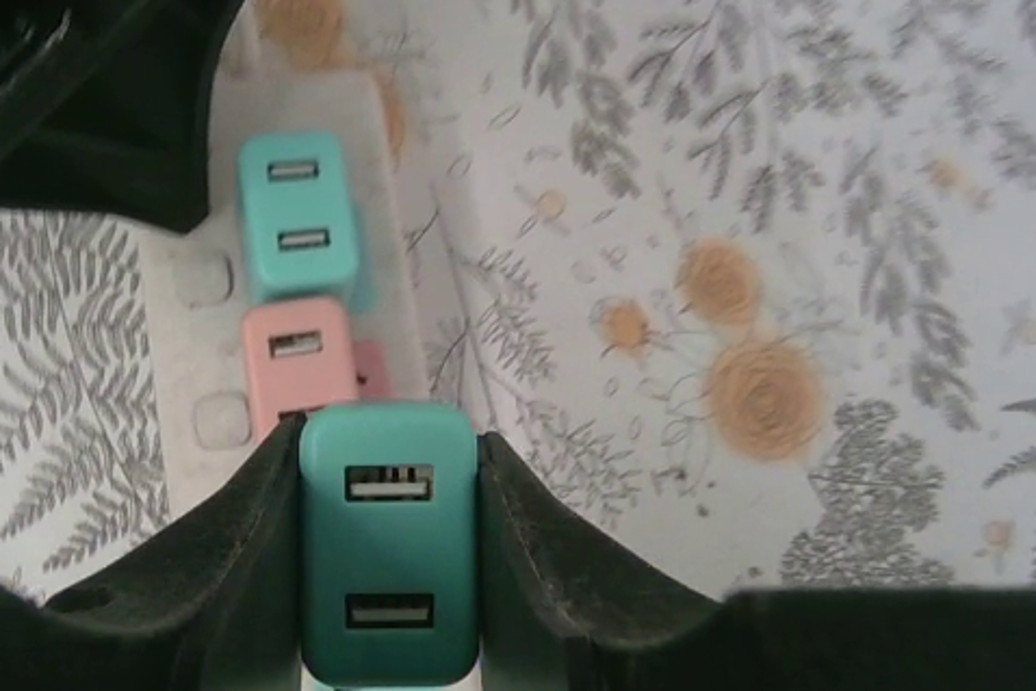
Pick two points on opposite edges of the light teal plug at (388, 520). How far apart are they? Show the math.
Physical span ≈ 4.0 cm
Edges: (387, 403), (390, 685)
Apparent span = √((390 - 387)² + (685 - 403)²) = 282 px
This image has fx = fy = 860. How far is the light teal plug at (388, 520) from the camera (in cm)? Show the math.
Distance from the camera = focal length × physical span / apparent span = 860 × 4.0 / 282 = 12.2 cm
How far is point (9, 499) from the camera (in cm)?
26.1
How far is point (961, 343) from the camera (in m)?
0.299
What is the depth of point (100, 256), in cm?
27.6
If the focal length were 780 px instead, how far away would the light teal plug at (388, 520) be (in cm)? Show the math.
Distance from the camera = focal length × physical span / apparent span = 780 × 4.0 / 282 = 11.1 cm
